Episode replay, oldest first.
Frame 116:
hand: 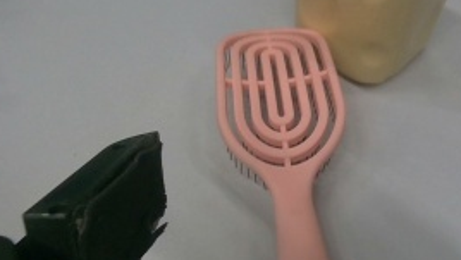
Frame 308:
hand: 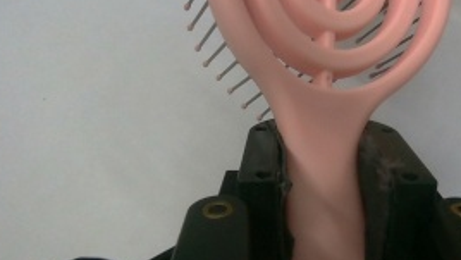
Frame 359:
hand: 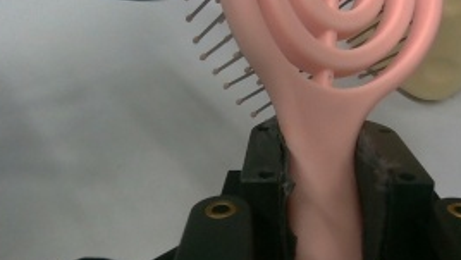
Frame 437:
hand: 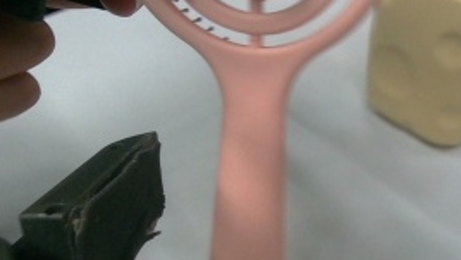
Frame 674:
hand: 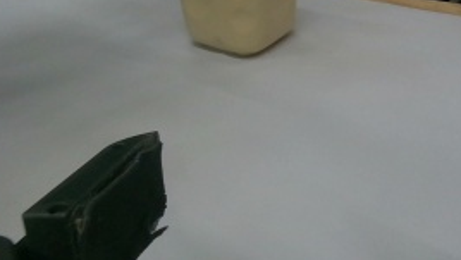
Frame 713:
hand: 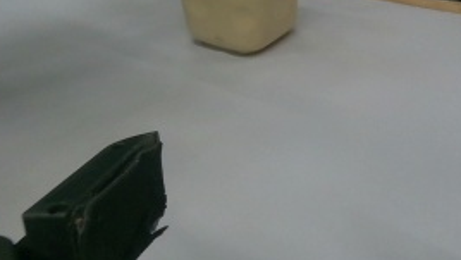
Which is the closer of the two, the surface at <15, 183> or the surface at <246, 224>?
The nearer one is the surface at <246, 224>.
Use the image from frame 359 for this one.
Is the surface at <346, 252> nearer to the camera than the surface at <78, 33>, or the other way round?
The surface at <346, 252> is closer to the camera.
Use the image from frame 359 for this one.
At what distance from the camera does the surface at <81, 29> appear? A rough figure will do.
Close to 316 mm.
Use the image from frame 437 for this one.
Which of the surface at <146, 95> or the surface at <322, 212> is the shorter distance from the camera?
The surface at <322, 212> is the nearer one.
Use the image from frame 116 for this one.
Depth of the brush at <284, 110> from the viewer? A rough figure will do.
Roughly 210 mm.
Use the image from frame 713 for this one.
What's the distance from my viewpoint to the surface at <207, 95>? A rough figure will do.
Roughly 278 mm.
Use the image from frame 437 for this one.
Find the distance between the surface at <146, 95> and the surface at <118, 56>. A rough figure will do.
82 mm or so.
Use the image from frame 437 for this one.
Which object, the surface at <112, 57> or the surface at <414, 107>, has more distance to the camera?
The surface at <112, 57> is further.
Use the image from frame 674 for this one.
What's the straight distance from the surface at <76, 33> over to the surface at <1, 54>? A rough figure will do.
~68 mm
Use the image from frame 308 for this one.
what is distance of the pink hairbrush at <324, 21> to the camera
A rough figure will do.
That's 83 mm.
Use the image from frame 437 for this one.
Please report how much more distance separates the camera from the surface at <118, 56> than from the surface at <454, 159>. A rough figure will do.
The surface at <118, 56> is farther by 164 mm.
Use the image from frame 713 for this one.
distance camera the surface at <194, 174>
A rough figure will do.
Close to 214 mm.
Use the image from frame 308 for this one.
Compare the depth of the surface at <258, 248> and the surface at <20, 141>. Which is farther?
The surface at <20, 141>.
